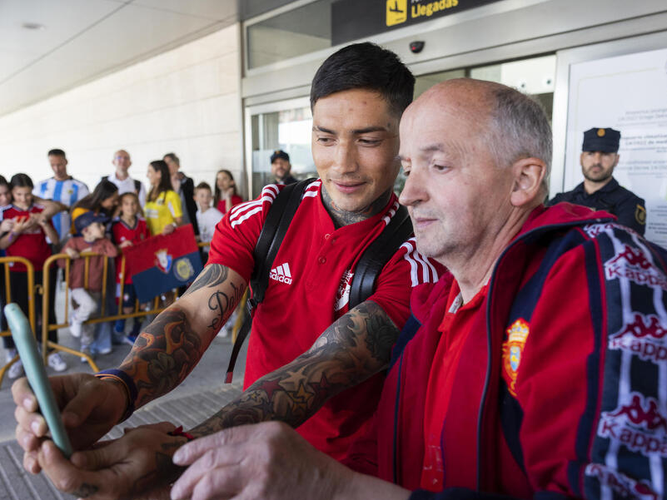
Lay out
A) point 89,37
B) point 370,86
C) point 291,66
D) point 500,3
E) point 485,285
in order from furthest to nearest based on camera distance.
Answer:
point 89,37, point 291,66, point 500,3, point 370,86, point 485,285

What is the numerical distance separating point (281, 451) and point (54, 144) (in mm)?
16561

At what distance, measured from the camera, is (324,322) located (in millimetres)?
1500

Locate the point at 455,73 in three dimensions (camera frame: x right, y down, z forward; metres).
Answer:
(1.11, -1.60, 4.98)

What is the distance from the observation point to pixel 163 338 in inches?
55.8

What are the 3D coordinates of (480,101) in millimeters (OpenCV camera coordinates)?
(289, -292, 1079)

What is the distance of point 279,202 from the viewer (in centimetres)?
167

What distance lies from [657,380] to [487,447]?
11.4 inches

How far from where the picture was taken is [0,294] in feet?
17.2

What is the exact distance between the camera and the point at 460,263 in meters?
1.17

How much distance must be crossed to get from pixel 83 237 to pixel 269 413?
15.6ft

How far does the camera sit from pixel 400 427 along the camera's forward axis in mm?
1163

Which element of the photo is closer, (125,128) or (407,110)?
(407,110)

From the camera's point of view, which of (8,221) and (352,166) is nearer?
(352,166)

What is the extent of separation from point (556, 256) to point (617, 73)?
3497 millimetres

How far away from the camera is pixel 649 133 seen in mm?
3641

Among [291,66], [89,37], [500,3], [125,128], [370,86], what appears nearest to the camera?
[370,86]

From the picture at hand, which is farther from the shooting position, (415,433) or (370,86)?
(370,86)

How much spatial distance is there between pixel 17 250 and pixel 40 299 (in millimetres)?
516

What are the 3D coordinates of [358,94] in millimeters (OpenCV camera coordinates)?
(67, -416, 1466)

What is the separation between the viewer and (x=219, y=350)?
226 inches

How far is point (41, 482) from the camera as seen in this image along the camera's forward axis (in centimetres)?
310

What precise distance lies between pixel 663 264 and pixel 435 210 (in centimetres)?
44
